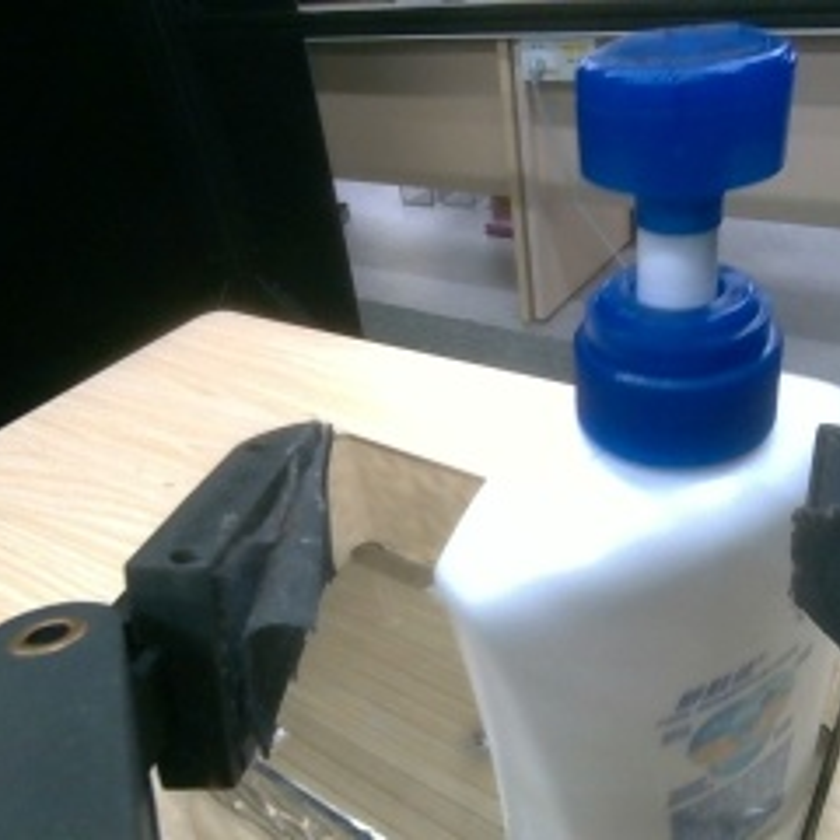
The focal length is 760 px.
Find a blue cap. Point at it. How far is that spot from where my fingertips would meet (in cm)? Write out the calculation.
Where the fingertips would meet: at (555, 478), depth: about 11.2 cm
Blue cap: at (680, 89), depth: about 10.4 cm
Forward = object depth - fingertip depth = 10.4 - 11.2 = -0.8 cm
Right of the fingertips: about 1.7 cm
Down from the fingertips: about -5.4 cm
Distance = sqrt(forward^2 + right^2 + down^2) = sqrt((-0.8)^2 + 1.7^2 + (-5.4)^2) = 5.7 cm
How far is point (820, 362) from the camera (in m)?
1.690
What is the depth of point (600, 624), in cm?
13.4
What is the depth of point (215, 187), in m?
1.450
